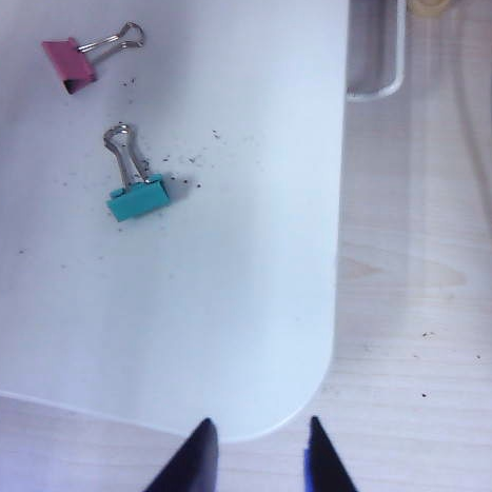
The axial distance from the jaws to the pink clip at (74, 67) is 18.5 cm.
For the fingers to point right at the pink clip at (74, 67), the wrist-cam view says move up.
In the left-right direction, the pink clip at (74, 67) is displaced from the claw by 11.3 cm left.
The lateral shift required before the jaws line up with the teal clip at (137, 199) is 7.4 cm left.
